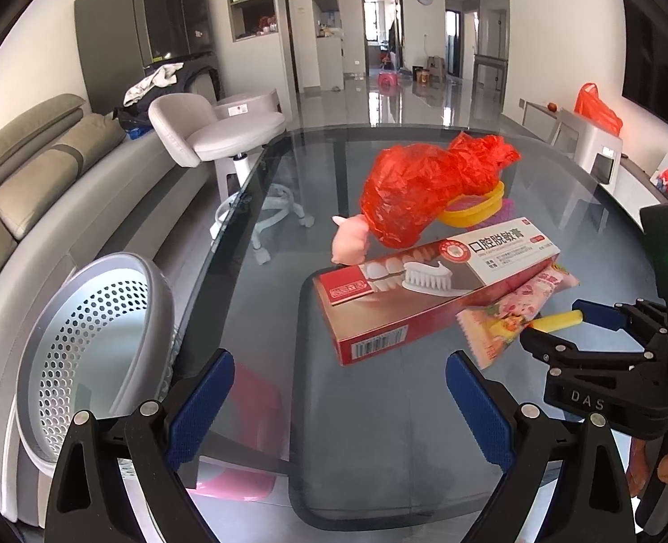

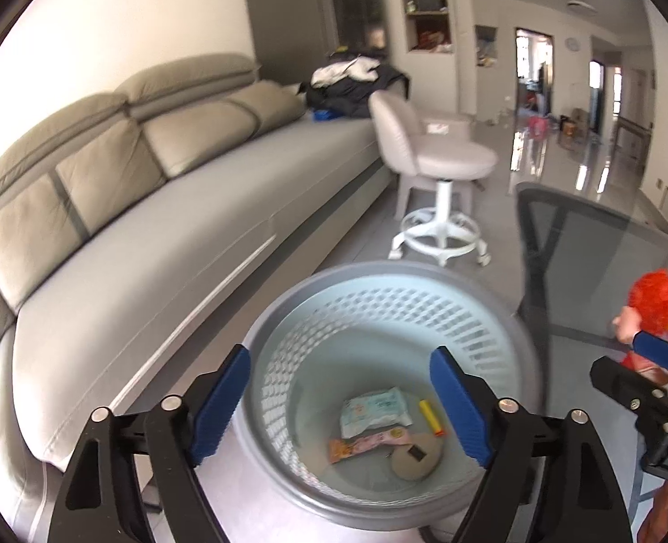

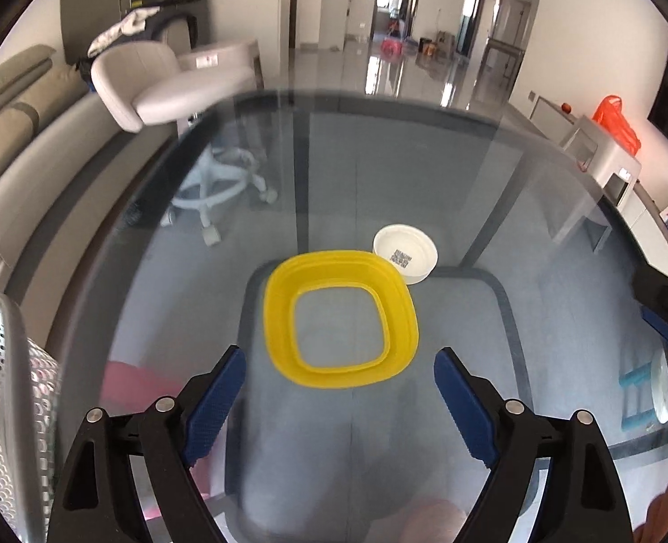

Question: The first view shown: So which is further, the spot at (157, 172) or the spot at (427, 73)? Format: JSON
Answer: {"estimate": "spot at (427, 73)"}

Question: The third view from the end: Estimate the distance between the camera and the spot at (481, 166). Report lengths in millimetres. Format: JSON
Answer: {"estimate_mm": 190}

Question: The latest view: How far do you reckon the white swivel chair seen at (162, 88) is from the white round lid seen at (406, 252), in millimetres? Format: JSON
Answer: {"estimate_mm": 718}

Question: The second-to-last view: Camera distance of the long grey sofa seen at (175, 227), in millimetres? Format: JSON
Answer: {"estimate_mm": 431}

